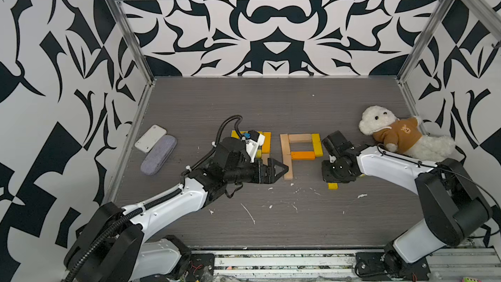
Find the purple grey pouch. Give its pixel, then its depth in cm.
(154, 160), 93.4 cm
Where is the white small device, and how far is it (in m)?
(147, 142), 0.986 m
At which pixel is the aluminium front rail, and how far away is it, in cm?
(488, 264), 78.1 cm
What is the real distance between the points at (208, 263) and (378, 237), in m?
0.508
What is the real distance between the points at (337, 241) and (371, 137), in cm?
40.6
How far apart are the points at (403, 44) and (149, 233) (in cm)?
116.1
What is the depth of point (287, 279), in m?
0.746
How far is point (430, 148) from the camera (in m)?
0.933
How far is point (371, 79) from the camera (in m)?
1.257
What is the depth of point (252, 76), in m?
1.278
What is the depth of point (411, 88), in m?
1.250
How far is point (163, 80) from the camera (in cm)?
124.3
